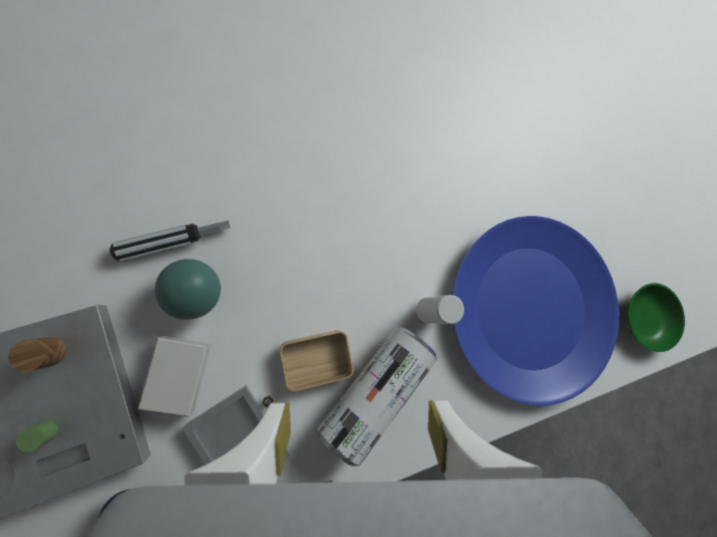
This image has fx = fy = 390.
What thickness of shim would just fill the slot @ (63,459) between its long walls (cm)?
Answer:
1.5
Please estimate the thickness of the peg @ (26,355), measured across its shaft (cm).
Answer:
2.5
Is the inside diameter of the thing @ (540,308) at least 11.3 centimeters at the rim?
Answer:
yes
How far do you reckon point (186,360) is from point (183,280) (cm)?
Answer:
7.7
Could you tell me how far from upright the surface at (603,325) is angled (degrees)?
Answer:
69
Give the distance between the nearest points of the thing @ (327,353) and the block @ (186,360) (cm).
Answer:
6.7
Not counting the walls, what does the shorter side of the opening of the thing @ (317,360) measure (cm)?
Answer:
4.5
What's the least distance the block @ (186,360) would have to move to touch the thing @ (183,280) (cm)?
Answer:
2.0
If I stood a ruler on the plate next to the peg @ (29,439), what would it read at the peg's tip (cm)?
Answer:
2.3
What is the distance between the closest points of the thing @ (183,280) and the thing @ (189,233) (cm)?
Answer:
1.9
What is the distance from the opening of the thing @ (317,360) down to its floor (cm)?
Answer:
1.7
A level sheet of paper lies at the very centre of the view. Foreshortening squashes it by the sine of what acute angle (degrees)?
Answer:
76
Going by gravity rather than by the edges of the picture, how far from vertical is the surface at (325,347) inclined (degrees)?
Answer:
90
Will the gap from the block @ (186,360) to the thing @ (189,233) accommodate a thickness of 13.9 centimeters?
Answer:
no
